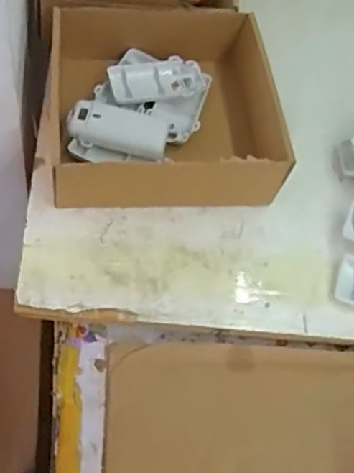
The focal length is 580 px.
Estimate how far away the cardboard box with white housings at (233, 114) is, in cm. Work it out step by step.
Endpoints: (49, 104), (281, 104)
Physical size ≈ 21.8 cm
Size in the image = 281 − 49 = 232 px
Depth = focal length × physical size / size in the image = 580 × 21.8 / 232 = 54.5 cm
